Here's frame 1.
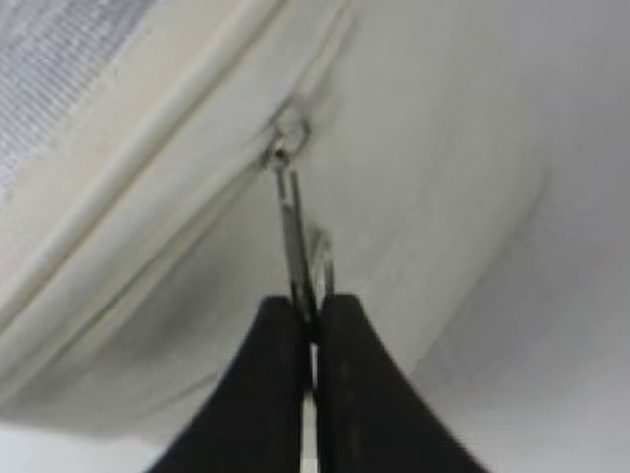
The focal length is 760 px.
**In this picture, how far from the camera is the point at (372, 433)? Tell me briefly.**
I'd estimate 8.2 centimetres.

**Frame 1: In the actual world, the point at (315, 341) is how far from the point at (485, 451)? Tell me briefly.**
~7.0 centimetres

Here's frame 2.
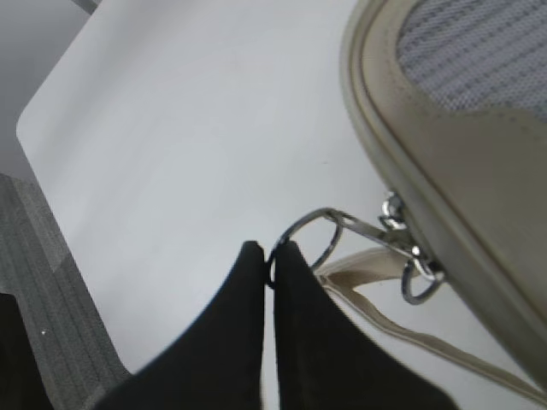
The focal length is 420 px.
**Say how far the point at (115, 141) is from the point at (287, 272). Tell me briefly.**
They're about 27.6 centimetres apart.

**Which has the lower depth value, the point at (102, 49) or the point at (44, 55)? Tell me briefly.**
Pretty sure it's the point at (102, 49).

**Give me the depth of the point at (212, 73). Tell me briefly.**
That's 29.8 centimetres.

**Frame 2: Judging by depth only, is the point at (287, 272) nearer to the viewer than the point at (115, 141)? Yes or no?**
yes

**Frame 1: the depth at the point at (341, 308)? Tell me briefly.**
Maybe 11.4 centimetres.

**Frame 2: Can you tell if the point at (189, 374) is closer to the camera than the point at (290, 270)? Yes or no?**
yes

